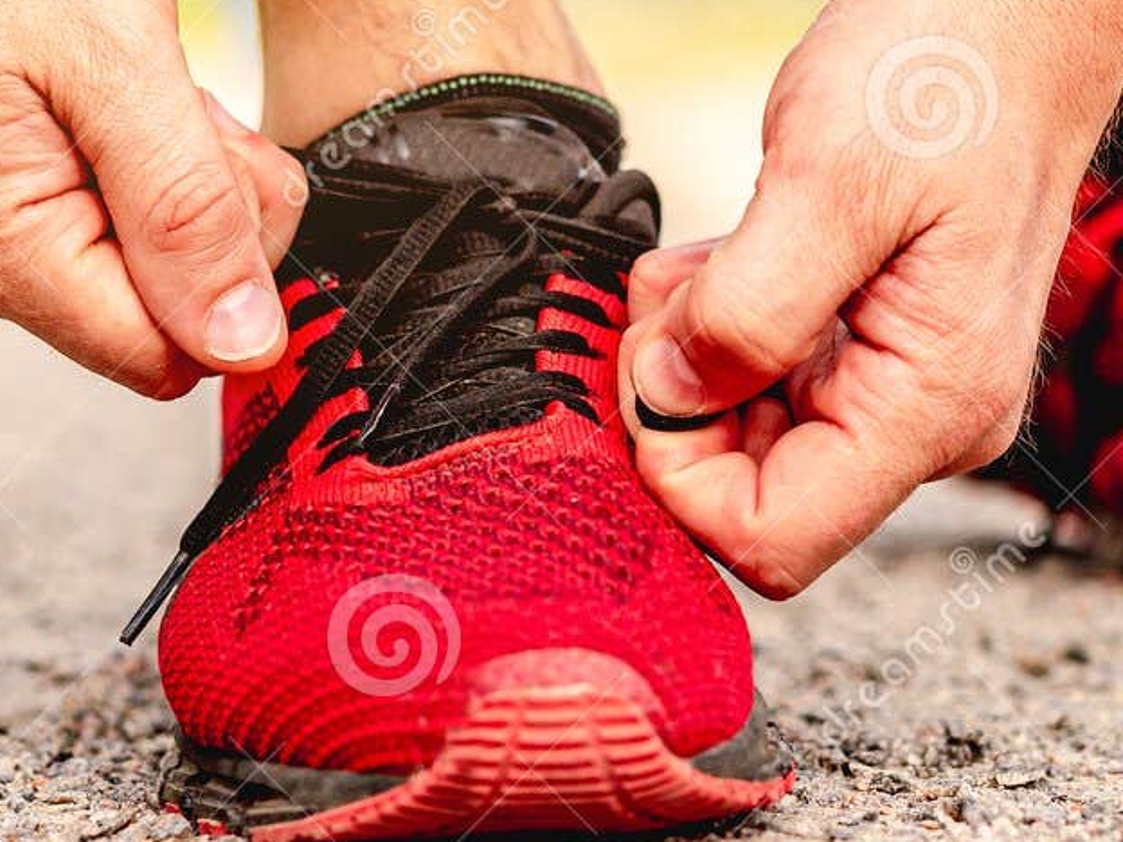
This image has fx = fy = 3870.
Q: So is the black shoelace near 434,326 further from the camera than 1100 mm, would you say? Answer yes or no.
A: no
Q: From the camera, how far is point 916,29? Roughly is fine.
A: 698 mm
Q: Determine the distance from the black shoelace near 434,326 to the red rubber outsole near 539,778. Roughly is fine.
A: 107 mm
